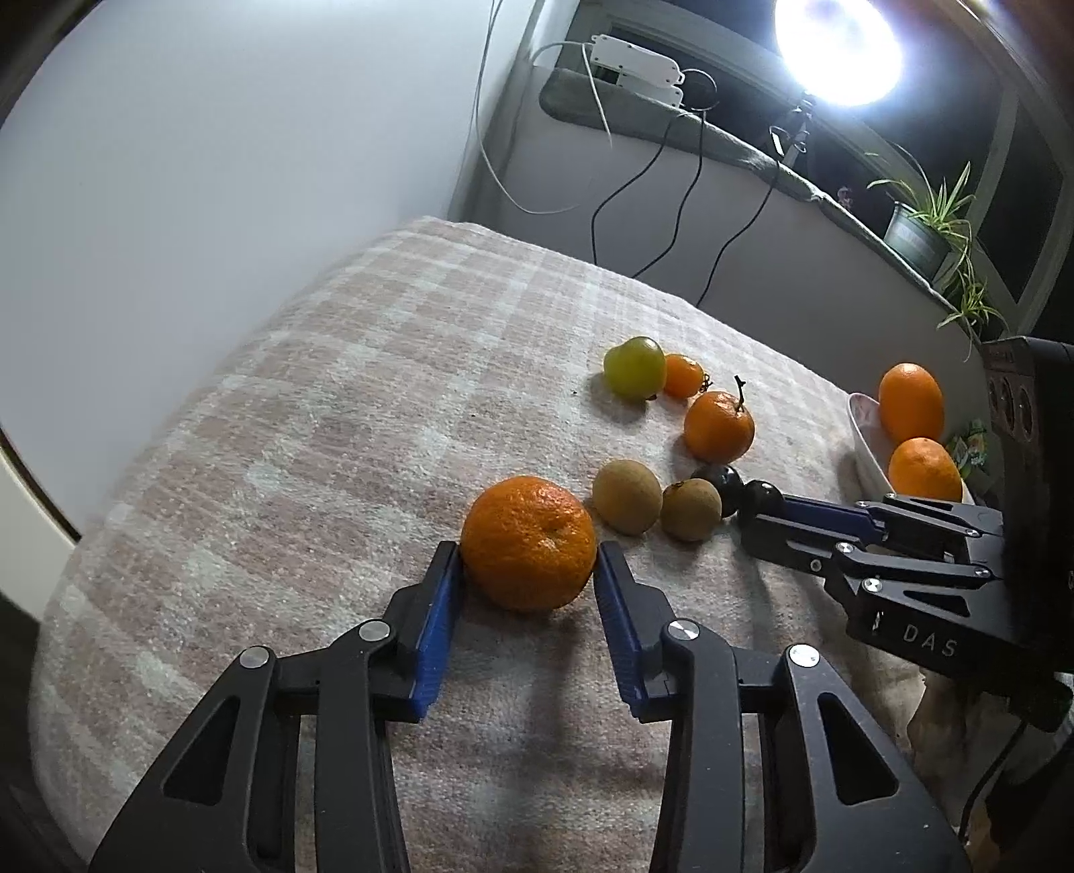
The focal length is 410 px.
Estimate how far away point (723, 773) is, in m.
0.04
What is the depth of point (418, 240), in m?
0.28
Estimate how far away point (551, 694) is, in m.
0.10
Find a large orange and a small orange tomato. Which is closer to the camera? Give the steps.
Large orange: at (527, 540), depth ≈ 10.3 cm
Small orange tomato: at (684, 380), depth ≈ 22.3 cm
Depths: 10.3 < 22.3
Closer to the camera: large orange
